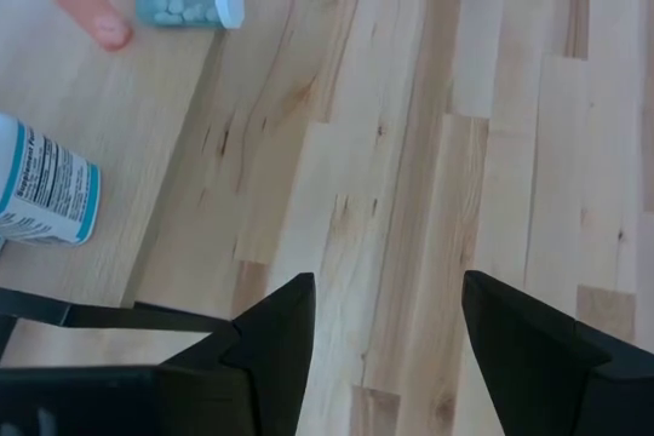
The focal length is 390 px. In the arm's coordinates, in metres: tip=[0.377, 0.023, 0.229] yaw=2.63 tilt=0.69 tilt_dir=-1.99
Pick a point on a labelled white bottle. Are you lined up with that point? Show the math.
Labelled white bottle: pixel (29, 183)
Going straight down, the gripper lands at: (386, 336)
Offset right in the picture ~ -0.161 m
Offset up in the picture ~ 0.058 m
Picture right, in the arm's axes = (cos(yaw), sin(yaw)) = (cos(2.63), sin(2.63)) = (-0.872, 0.490)
Picture up, in the arm's axes = (-sin(yaw), cos(yaw)) = (-0.490, -0.872)
Move = offset right * picture right + offset up * picture up = -0.161 * (-0.872, 0.490) + 0.058 * (-0.490, -0.872) = (0.112, -0.129) m
New position = tip + move = (0.377, 0.023) + (0.112, -0.129) = (0.489, -0.106) m
Distance to move = sqrt(0.112**2 + (-0.129)**2) = 0.171 m
Lined up (within 0.02 m)? 0.171 >= 0.02, so no
